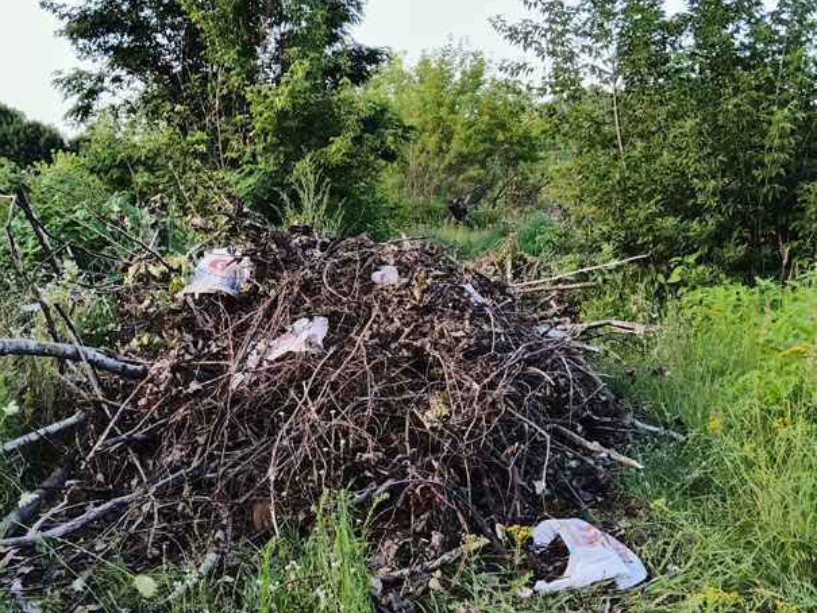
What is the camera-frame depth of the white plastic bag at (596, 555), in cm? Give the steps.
Opposite edges: (537, 582), (645, 579)
Actual size across the view ≈ 32.5 cm
Apparent size = √((645 - 537)² + (582 - 579)²) = 108 px
Focal length ≈ 810 px
Depth = focal length · actual size / apparent size = 810 · 32.5 / 108 = 243.8 cm
